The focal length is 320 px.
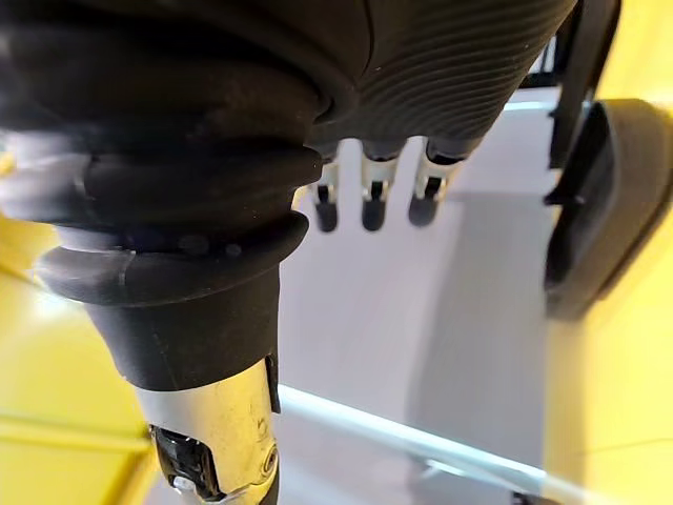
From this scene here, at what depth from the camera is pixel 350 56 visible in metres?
0.060

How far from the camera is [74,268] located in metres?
0.058

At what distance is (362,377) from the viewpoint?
82.5cm

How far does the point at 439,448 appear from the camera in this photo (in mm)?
734

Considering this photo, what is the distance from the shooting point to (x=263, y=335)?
0.080 meters

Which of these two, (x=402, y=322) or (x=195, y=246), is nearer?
(x=195, y=246)

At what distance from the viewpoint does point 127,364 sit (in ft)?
0.235

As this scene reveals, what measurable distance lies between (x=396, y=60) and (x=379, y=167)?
0.080 metres

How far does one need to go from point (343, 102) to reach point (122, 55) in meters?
0.041

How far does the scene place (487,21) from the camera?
0.217 ft

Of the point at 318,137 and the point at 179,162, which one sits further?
the point at 318,137

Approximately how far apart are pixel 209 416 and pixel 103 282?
44 mm

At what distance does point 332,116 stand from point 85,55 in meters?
0.046

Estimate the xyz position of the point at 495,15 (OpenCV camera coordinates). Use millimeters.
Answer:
(35, -52, 66)

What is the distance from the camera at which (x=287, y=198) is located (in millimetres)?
69

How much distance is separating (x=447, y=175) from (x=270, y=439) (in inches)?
4.95

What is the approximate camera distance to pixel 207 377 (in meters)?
0.076

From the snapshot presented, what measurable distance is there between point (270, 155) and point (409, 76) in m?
0.041

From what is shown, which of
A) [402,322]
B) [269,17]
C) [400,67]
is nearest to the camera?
[269,17]

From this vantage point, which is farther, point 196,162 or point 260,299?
point 260,299

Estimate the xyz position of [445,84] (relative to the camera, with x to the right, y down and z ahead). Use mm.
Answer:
(28, -43, 77)

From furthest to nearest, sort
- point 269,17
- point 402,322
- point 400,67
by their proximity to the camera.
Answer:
point 402,322 → point 400,67 → point 269,17

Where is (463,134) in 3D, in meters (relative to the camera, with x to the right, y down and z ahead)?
(0.041, -0.040, 0.097)
